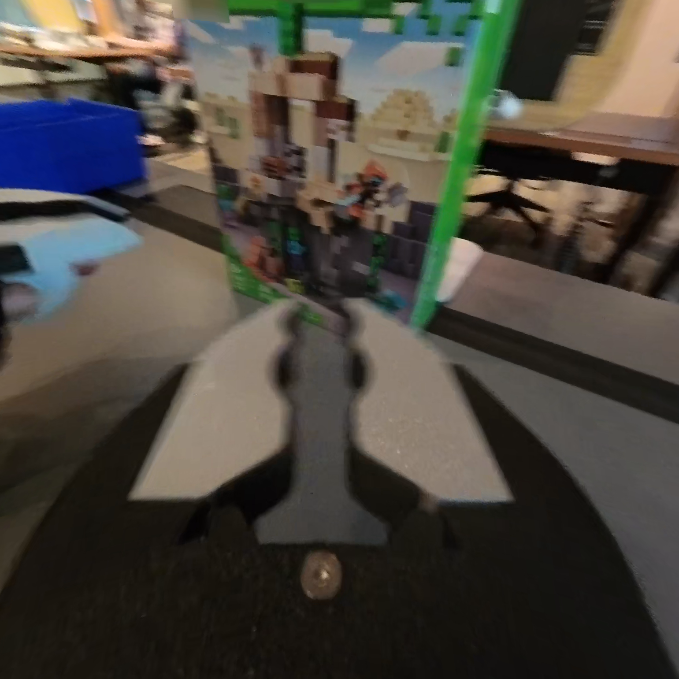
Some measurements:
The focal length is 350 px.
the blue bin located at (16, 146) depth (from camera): 419 millimeters
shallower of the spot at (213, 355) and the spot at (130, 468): the spot at (130, 468)
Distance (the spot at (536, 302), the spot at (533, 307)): 11 millimeters
